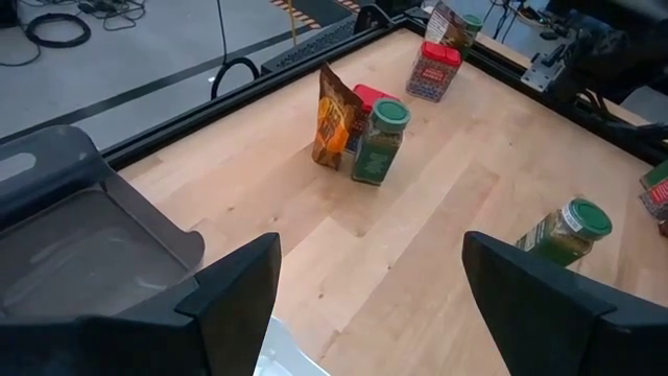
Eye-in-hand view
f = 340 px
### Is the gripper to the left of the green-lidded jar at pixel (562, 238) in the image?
Yep

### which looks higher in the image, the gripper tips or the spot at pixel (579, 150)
The spot at pixel (579, 150)

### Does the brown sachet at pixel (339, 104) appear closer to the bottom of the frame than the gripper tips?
Nope

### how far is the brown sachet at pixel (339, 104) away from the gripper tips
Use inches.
11.6 inches

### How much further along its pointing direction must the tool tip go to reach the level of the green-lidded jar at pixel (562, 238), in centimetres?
21.5 centimetres

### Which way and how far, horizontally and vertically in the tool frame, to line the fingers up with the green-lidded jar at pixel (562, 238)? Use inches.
8.8 inches to the right / 4.3 inches down

